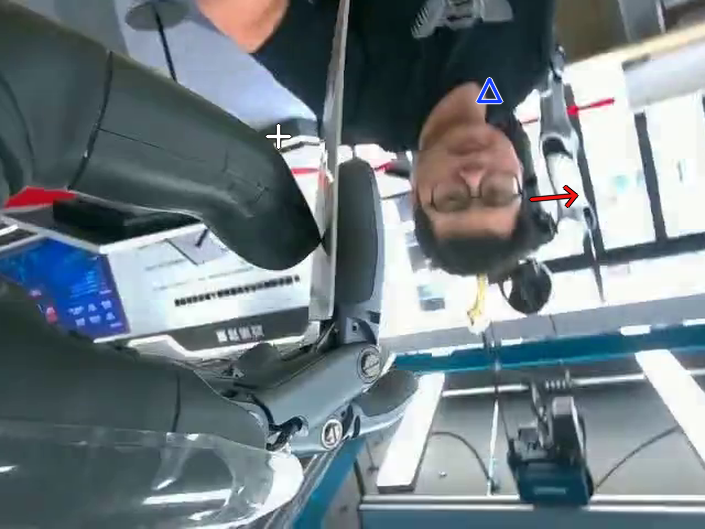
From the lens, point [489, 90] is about 855 mm away.
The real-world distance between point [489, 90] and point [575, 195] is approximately 949 mm.
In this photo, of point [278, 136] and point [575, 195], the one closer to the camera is point [575, 195].
